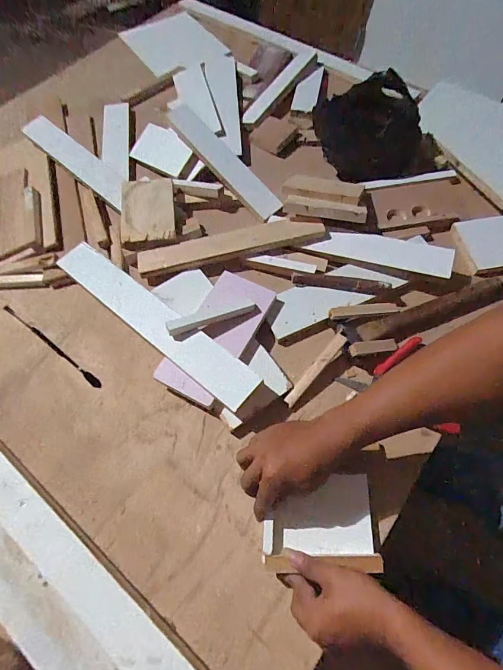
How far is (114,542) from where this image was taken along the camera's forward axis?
491mm

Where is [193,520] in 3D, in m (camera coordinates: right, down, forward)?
(-0.080, 0.255, 0.510)

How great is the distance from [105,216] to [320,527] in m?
0.66

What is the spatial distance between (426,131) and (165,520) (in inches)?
34.49

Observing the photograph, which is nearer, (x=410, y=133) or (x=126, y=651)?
(x=126, y=651)

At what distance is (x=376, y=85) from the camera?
676 millimetres

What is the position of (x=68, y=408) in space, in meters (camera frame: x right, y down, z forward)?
(-0.286, 0.114, 0.581)

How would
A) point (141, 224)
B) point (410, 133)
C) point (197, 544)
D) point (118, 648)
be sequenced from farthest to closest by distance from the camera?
point (410, 133) > point (141, 224) > point (197, 544) > point (118, 648)

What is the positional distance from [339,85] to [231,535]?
1054mm

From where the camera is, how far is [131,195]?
0.70 meters

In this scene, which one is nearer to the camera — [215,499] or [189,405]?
[215,499]

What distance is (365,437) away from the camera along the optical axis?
43.0 cm

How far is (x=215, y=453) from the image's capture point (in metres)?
0.55

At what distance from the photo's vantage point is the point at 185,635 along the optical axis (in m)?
0.45

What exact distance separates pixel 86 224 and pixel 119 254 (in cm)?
10.3

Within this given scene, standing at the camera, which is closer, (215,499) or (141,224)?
(215,499)

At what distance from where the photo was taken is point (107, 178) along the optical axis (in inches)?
28.32

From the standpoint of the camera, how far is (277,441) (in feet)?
1.45

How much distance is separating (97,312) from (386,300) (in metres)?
0.50

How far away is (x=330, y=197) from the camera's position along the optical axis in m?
0.67

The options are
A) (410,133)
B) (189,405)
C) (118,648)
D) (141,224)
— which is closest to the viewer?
(118,648)

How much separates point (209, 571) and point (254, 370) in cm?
27.1

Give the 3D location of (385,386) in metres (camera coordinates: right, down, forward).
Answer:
(0.150, 0.058, 0.418)
